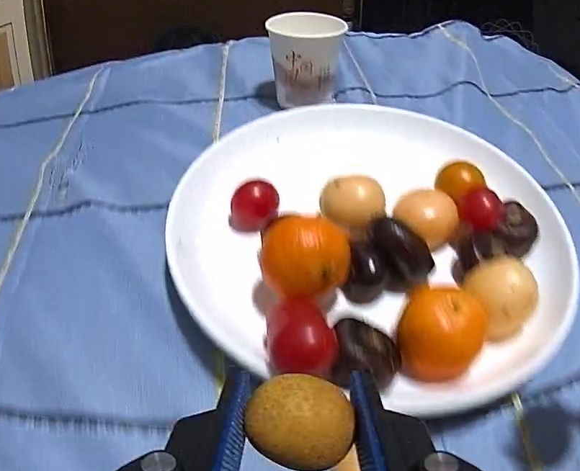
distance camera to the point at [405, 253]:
232 millimetres
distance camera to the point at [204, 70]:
475 millimetres
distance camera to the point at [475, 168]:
287 millimetres
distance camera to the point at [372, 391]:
104 millimetres
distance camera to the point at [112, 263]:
275 millimetres
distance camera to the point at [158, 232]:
295 millimetres
